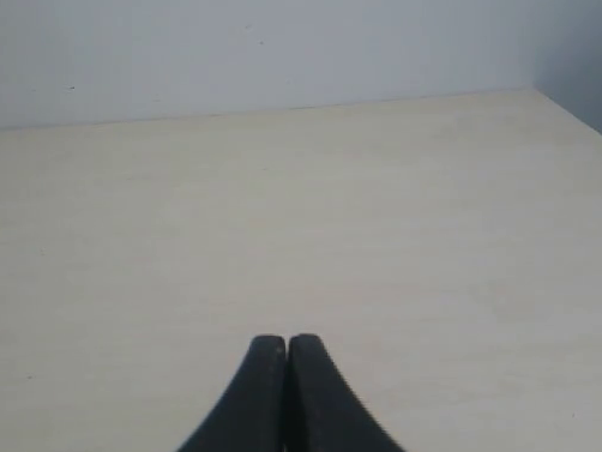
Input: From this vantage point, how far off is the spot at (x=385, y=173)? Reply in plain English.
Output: The spot at (x=385, y=173) sits about 22.2 inches away.
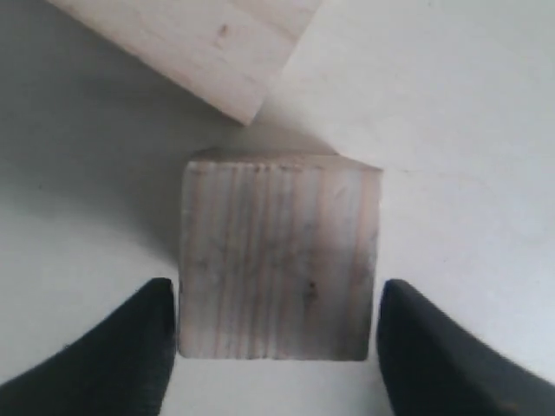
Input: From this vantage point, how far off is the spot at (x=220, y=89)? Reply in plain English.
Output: The spot at (x=220, y=89) sits about 3.6 inches away.
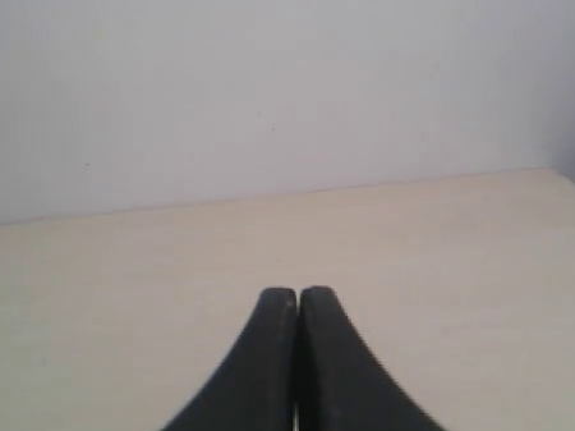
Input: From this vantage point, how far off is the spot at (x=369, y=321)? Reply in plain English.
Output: The spot at (x=369, y=321) sits about 19.7 inches away.
